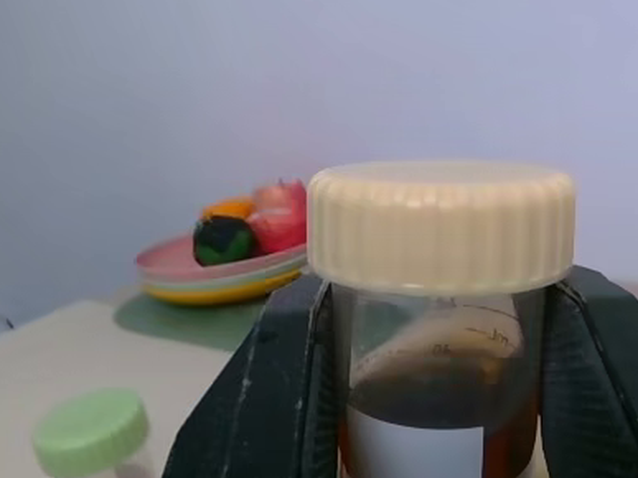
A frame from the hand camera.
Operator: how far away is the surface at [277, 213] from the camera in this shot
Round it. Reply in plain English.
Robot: Roughly 72 centimeters from the viewpoint.
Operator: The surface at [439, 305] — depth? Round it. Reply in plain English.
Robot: Maybe 7 centimeters.
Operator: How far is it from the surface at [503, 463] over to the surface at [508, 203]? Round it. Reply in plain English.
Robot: Around 3 centimeters, point to point.
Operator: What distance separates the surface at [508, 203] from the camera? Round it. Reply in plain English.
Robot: 7 centimeters or so.
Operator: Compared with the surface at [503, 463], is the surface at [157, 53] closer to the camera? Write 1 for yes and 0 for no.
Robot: 0
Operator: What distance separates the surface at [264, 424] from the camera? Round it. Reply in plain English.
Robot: Roughly 6 centimeters from the viewpoint.
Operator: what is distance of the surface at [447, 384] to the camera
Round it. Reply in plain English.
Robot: I'd estimate 8 centimeters.
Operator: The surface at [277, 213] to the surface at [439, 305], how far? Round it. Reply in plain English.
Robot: About 65 centimeters, straight-line.
